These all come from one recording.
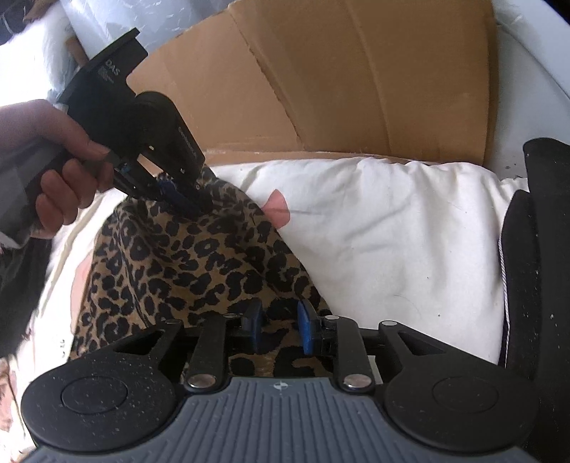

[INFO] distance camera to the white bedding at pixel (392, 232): 18 centimetres
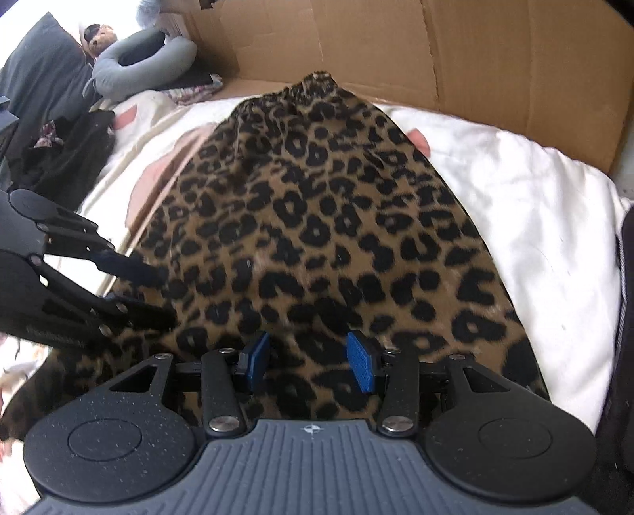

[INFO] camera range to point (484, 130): 24 centimetres
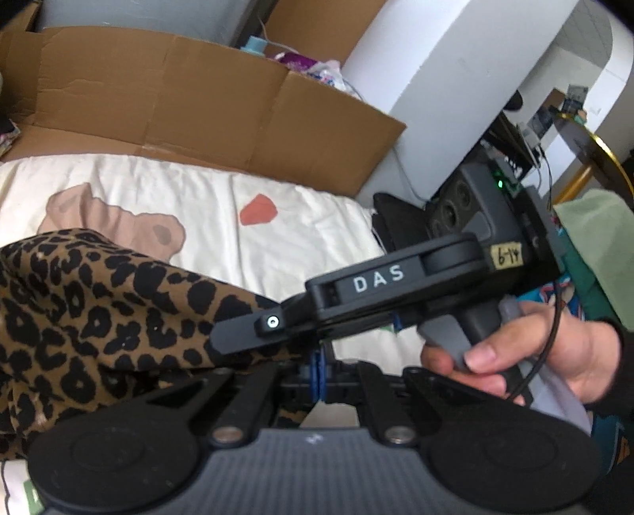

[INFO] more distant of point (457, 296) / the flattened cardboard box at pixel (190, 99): the flattened cardboard box at pixel (190, 99)
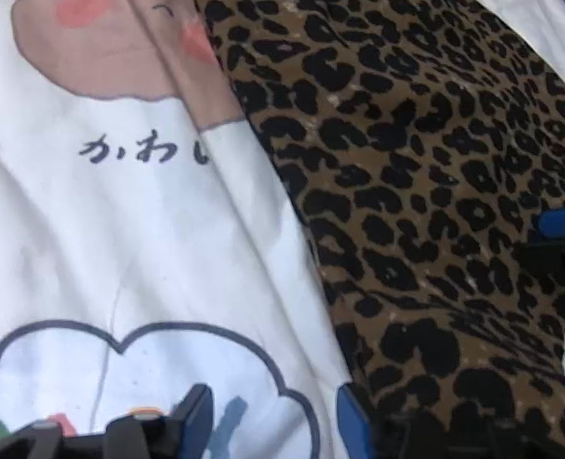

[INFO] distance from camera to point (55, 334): 17 centimetres
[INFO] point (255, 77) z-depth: 22 centimetres
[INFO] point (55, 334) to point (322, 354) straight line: 11 centimetres
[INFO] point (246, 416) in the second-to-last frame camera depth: 7 centimetres
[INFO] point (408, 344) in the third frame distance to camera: 38 centimetres
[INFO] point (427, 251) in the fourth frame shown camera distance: 21 centimetres
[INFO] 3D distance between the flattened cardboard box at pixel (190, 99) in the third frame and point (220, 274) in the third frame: 31 centimetres
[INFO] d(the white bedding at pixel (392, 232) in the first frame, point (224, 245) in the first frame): 13 centimetres
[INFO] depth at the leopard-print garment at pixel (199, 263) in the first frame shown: 20 centimetres
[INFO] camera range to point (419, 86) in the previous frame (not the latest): 40 centimetres
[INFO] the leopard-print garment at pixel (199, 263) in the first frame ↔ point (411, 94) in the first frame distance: 23 centimetres
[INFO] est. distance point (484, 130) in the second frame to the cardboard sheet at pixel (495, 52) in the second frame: 9 centimetres
